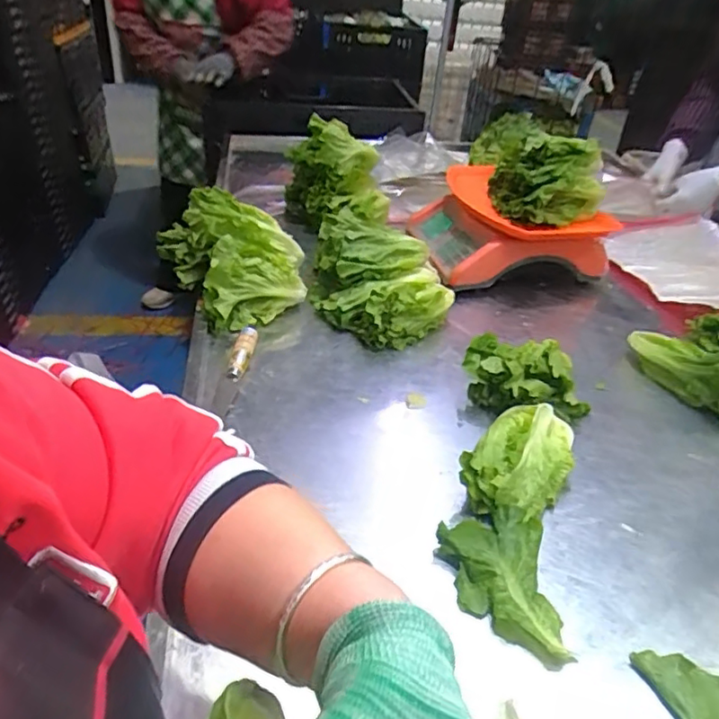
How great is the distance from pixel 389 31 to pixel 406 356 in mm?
1742

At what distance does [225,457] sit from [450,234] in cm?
79.5

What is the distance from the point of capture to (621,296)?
1.049 meters

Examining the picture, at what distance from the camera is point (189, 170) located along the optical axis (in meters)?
2.089

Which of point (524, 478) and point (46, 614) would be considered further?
point (524, 478)

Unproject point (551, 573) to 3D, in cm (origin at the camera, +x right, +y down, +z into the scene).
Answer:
(18.3, 20.4, 57.1)

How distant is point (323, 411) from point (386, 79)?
1534 mm

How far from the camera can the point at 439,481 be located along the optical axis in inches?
26.15

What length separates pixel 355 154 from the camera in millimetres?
1109

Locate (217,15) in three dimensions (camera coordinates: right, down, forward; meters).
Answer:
(-0.403, -0.973, 1.697)

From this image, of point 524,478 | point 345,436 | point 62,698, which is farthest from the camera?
point 345,436

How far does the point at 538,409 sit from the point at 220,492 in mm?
468

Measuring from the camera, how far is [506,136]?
1.418 meters

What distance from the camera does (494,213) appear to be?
101.4 centimetres

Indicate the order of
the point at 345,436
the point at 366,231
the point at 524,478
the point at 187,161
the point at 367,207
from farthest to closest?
the point at 187,161, the point at 367,207, the point at 366,231, the point at 345,436, the point at 524,478

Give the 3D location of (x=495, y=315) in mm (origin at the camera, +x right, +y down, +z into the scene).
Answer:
(220, -71, 970)

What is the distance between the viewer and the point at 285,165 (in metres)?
1.425

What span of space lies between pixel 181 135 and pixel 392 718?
2129mm

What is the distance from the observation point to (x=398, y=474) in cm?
67.9

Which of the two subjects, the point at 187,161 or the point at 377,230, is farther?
the point at 187,161

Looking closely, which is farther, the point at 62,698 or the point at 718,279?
the point at 718,279

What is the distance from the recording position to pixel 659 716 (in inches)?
18.32

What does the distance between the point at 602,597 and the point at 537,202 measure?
57.7cm
